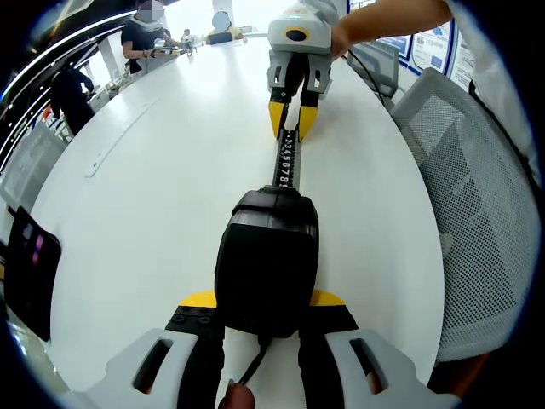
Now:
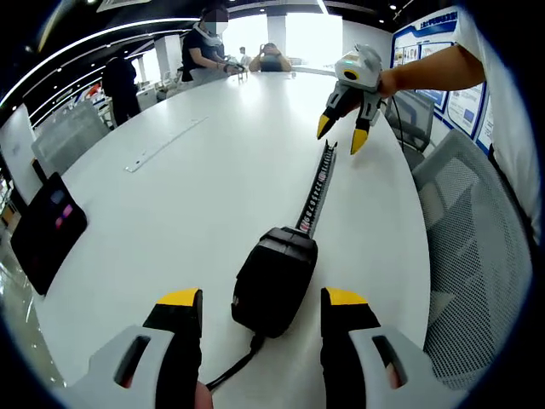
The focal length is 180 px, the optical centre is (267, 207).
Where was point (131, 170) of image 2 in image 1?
[90, 175]
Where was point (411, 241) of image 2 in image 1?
[407, 184]
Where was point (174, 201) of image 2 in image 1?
[135, 193]
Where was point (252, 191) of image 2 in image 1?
[217, 158]
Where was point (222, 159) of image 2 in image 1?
[179, 134]
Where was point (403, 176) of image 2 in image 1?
[381, 119]
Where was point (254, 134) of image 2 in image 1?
[210, 100]
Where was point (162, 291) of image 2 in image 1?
[144, 301]
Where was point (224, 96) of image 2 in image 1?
[174, 74]
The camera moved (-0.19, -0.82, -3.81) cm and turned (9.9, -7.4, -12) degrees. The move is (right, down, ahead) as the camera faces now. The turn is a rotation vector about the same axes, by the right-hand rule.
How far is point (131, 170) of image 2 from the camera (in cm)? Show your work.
Same point in image 1: (90, 175)
Lens distortion: too large to triangulate
Depth by eye ≈ 33.7 cm
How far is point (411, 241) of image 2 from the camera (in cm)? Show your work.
Same point in image 1: (407, 184)
Lens distortion: too large to triangulate
Depth by eye ≈ 20.0 cm
